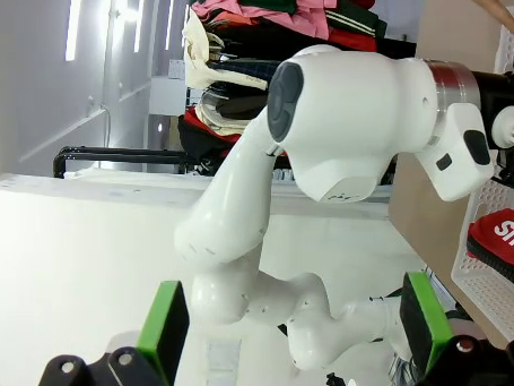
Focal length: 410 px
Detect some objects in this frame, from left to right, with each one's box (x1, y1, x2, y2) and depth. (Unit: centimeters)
1. white paper: [167, 59, 185, 80]; 631.2 cm
2. white paper: [207, 338, 241, 372]; 194.3 cm

